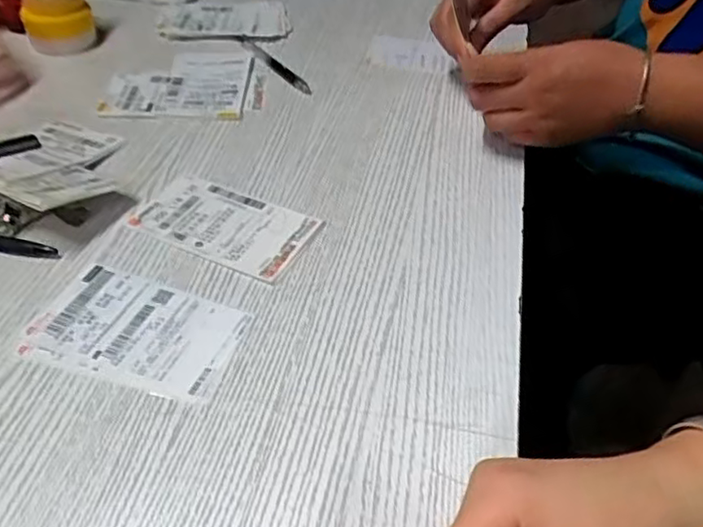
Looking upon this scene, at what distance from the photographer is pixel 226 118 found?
0.59 metres

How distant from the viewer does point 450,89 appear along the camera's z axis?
660 mm

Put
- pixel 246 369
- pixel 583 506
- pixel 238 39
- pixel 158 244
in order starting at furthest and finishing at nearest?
1. pixel 238 39
2. pixel 158 244
3. pixel 246 369
4. pixel 583 506

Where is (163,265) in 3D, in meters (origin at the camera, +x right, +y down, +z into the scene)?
(-0.132, 0.001, 0.452)

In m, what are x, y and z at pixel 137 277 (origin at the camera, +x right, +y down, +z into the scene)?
(-0.148, 0.010, 0.442)

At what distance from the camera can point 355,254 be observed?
468 mm

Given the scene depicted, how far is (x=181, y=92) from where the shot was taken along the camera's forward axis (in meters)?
0.61

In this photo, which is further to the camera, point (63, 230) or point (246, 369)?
point (63, 230)

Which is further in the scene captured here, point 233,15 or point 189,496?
point 233,15

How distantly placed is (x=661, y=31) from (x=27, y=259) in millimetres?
606

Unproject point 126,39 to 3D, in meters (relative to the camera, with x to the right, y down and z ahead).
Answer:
(-0.244, -0.243, 0.697)

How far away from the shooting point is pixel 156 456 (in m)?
0.35

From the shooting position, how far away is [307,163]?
1.788 ft

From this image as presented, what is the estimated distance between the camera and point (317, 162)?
547mm

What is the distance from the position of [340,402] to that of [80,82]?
0.45 meters

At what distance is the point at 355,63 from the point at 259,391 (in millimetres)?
418

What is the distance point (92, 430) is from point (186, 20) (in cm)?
51.1

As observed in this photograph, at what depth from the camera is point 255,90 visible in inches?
24.61

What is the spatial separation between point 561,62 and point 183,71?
36.5 cm

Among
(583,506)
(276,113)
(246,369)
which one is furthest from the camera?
(276,113)

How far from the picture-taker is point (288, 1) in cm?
78.1

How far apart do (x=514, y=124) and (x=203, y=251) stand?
0.901ft

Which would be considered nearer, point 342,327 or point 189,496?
point 189,496
